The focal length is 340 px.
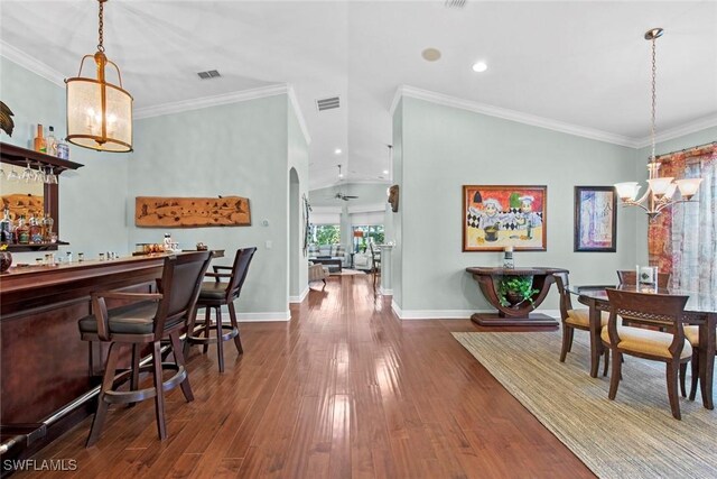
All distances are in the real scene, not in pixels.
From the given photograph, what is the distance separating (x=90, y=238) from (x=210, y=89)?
8.31 feet

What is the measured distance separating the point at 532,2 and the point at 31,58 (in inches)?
199

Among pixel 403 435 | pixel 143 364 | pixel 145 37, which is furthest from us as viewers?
pixel 145 37

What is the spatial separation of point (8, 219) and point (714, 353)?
605 centimetres

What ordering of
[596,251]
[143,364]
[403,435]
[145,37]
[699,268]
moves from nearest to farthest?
[403,435] < [143,364] < [145,37] < [699,268] < [596,251]

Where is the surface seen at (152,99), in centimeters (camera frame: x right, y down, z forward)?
(-287, -196, 475)

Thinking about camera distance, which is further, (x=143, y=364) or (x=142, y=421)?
(x=143, y=364)

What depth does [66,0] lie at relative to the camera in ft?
9.38

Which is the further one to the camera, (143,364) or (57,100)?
(57,100)

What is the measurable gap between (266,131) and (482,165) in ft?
10.9

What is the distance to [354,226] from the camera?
44.5 feet

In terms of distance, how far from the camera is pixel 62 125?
3.98 m

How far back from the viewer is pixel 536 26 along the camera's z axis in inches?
133

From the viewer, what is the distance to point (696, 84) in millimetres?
3791

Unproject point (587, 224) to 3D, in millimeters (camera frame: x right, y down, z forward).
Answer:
(3609, -229, 5355)

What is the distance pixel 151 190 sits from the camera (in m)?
5.03

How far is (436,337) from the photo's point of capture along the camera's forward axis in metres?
4.25

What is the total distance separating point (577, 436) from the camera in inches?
84.0

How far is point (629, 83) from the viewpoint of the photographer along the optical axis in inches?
159

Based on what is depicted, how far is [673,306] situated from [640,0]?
2.56 m

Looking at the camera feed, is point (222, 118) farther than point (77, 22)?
Yes

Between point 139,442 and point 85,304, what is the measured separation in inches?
39.0

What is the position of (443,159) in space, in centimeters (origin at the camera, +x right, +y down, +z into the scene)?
(130, -122, 522)
